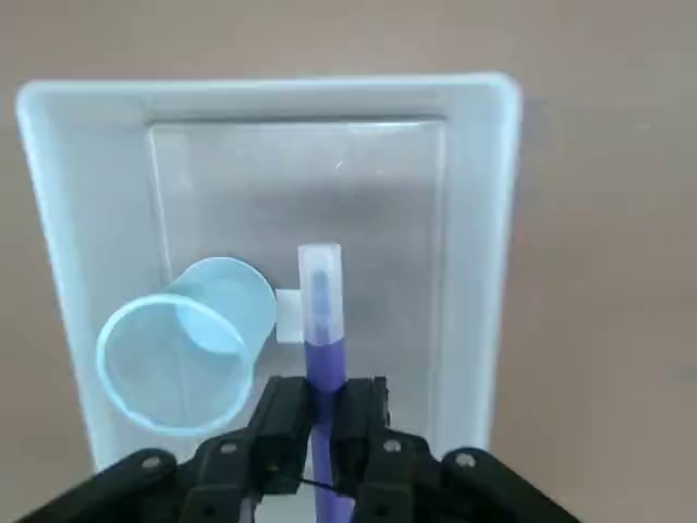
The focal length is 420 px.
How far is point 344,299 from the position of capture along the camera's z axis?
33.2 centimetres

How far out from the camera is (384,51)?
0.941 feet

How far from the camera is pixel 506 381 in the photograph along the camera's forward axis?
0.35 metres

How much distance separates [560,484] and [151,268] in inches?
15.72

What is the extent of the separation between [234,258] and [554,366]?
10.85 inches

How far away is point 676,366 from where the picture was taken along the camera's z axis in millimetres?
349

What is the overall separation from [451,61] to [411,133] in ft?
0.18

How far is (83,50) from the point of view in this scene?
0.29 m

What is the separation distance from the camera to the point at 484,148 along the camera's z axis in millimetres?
237

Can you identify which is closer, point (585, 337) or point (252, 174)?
point (252, 174)

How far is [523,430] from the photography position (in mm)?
367

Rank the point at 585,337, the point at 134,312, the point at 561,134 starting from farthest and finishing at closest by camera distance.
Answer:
the point at 585,337 > the point at 561,134 > the point at 134,312

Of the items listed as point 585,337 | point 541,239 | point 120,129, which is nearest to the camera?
point 120,129

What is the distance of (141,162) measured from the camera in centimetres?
29.7

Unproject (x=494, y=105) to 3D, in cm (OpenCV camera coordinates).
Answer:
(7.3, -8.2, 21.4)

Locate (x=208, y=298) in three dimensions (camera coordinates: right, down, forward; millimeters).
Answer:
(-83, 18, 243)

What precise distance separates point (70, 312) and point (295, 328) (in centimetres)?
15.7

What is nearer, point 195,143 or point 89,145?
point 89,145

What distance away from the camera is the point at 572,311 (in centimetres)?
33.6

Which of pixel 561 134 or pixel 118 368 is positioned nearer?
pixel 118 368

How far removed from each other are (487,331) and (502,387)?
0.15m

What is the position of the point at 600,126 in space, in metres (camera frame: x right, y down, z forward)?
(0.178, -0.100, 0.299)

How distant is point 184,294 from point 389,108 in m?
0.18
